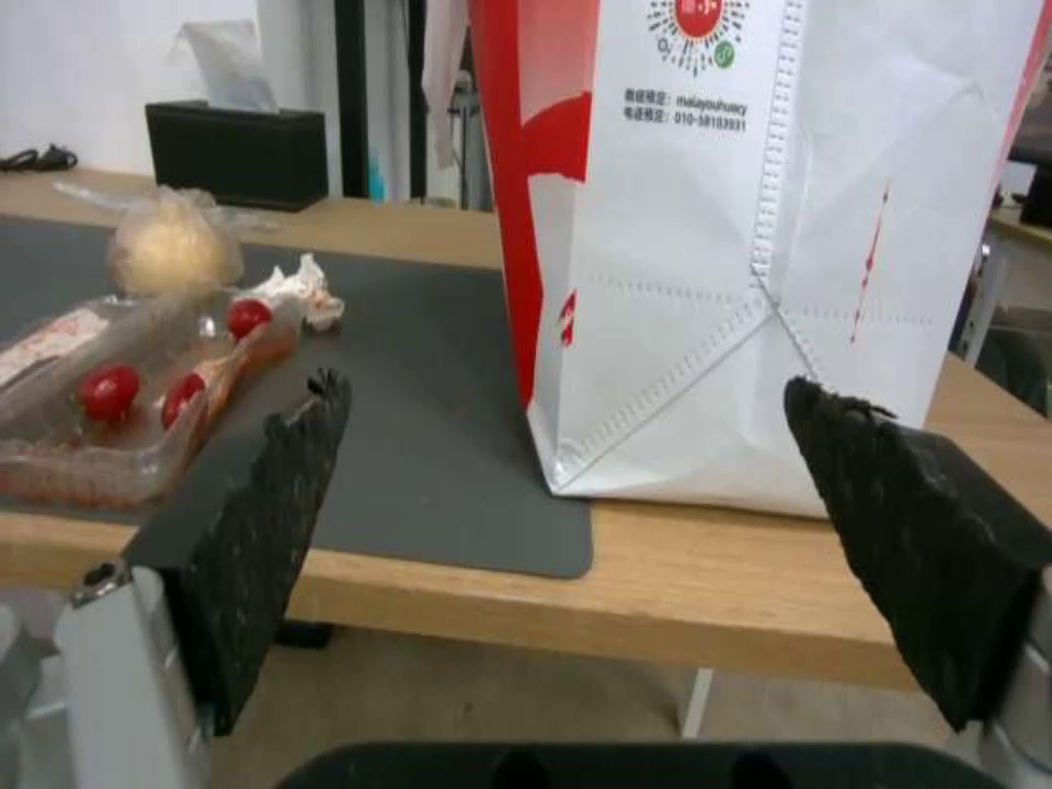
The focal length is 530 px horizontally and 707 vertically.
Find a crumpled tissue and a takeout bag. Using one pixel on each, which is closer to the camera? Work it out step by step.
Crumpled tissue: pixel (295, 289), depth ≈ 43.5 cm
Takeout bag: pixel (756, 241), depth ≈ 26.1 cm
Comparison: 26.1 < 43.5
Closer: takeout bag
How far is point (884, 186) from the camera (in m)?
0.250
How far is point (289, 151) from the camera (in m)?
0.729
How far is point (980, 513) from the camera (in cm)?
8.0
